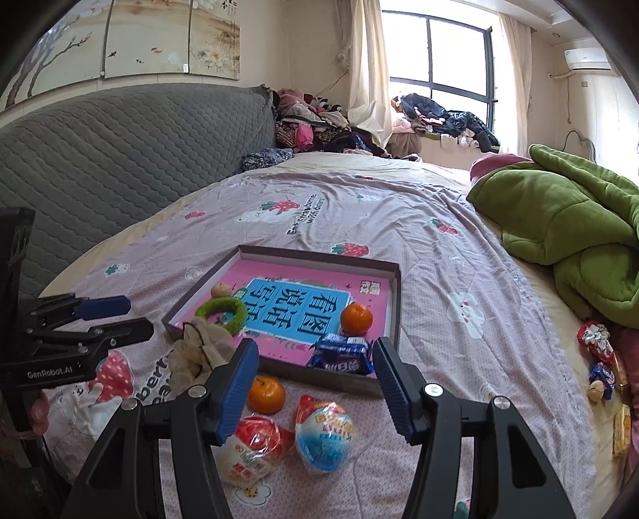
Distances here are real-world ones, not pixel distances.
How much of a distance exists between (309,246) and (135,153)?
2.618 ft

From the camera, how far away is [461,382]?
227mm

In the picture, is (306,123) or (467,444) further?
(306,123)

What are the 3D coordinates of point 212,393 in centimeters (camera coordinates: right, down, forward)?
(-3.7, 4.1, 7.5)

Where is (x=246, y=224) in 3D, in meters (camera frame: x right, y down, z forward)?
(-0.178, -0.140, 0.592)

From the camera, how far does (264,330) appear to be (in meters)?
0.314

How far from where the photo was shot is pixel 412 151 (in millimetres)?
2303

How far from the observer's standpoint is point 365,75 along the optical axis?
5.898 feet

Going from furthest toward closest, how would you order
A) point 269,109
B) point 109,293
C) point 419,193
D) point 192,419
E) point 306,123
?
1. point 306,123
2. point 269,109
3. point 419,193
4. point 109,293
5. point 192,419

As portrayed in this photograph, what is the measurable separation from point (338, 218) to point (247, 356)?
0.540 meters

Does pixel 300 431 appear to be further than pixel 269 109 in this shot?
No

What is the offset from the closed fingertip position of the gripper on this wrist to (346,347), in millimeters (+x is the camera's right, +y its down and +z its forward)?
(29, 31, 109)

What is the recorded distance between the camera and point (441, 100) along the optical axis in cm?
229.9

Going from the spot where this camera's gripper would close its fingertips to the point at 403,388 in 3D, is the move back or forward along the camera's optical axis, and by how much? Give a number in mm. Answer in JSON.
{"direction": "back", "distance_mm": 51}

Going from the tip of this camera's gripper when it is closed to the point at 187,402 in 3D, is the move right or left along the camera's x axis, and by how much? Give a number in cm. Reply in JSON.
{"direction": "left", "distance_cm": 4.5}

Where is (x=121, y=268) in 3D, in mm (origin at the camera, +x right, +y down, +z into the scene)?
(-462, -27, 442)

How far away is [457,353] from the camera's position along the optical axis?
0.262 m

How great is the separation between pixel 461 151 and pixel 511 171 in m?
2.243

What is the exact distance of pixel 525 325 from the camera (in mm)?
277

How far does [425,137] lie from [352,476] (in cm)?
293.9

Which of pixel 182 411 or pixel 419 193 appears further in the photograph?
pixel 419 193

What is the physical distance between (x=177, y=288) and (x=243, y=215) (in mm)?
317

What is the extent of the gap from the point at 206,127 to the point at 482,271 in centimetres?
130.5

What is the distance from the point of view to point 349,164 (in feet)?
4.063

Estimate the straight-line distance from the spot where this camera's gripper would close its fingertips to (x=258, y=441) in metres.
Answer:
0.101

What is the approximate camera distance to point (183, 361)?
0.230 meters

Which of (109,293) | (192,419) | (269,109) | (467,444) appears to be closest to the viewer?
(192,419)
